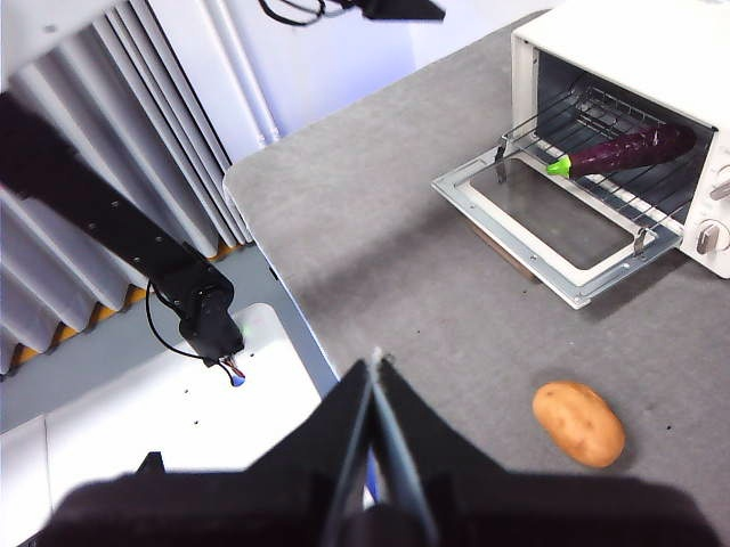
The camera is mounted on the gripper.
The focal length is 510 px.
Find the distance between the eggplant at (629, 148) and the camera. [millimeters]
It's 612 mm away.
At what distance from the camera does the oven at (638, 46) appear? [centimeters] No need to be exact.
I'd say 58 cm.
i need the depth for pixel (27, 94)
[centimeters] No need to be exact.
About 132 cm from the camera.
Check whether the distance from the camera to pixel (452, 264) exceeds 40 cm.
Yes.
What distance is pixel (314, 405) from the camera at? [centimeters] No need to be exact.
I'd estimate 61 cm.
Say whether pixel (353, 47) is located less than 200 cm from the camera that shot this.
Yes.
